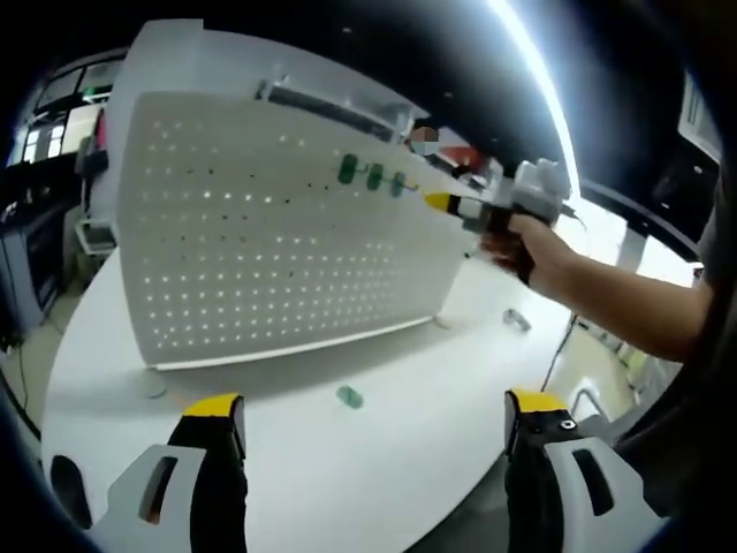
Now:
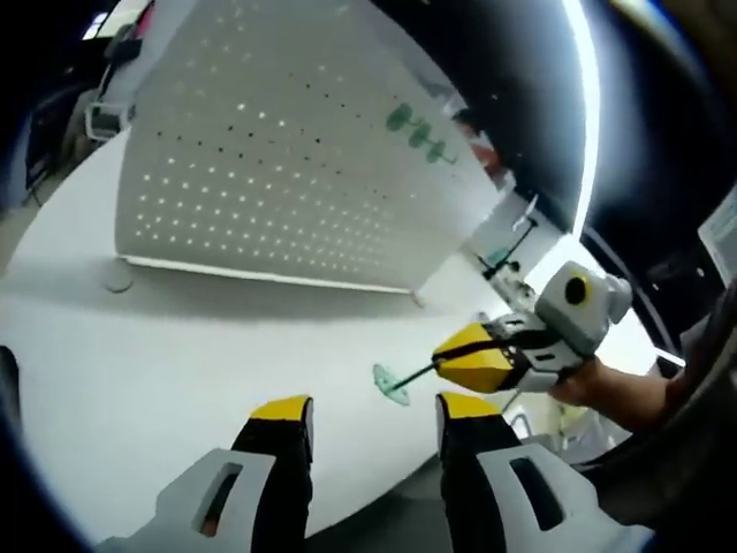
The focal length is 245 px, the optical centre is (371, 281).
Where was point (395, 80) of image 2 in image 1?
[332, 135]
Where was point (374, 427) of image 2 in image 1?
[426, 457]
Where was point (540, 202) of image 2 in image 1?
hidden
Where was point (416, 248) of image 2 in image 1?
[421, 276]
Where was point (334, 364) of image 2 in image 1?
[373, 410]
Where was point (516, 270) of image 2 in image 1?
hidden
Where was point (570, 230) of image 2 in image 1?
[569, 189]
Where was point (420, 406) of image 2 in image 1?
[469, 422]
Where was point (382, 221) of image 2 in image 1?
[378, 265]
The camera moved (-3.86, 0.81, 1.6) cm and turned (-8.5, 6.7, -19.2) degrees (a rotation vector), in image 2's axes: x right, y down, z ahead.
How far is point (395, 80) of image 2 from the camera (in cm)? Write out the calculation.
In image 1: (332, 135)
Lens distortion: too large to triangulate
Depth by eye ≈ 22.6 cm
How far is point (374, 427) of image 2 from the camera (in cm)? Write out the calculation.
In image 1: (426, 457)
Lens distortion: too large to triangulate
Depth by eye ≈ 29.1 cm
